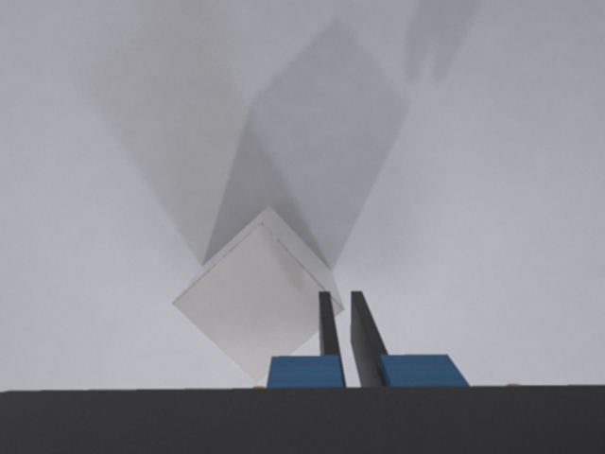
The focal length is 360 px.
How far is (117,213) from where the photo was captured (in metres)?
0.16

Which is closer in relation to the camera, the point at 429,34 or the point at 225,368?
the point at 429,34

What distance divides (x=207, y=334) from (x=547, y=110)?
0.17 meters

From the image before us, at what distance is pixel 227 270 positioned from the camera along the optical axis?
0.396 feet

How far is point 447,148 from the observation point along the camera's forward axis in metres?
0.16

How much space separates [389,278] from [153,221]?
11.1 cm

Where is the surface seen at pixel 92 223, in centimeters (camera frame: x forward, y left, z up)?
(15.9, 9.4, 0.1)

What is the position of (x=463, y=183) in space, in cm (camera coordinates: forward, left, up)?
(16.0, -7.2, 2.0)

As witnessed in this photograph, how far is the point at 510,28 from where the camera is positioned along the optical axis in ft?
0.49

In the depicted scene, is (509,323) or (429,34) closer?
(429,34)

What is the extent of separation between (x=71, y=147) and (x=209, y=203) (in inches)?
2.47

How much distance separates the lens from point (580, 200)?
0.16 m

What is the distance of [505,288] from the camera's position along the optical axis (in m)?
0.17

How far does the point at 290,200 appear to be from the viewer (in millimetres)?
160

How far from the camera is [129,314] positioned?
16.8 centimetres

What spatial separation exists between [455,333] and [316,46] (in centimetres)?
14.7

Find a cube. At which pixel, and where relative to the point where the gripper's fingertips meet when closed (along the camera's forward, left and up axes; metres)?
(259, 295), offset (0.006, 0.027, 0.006)
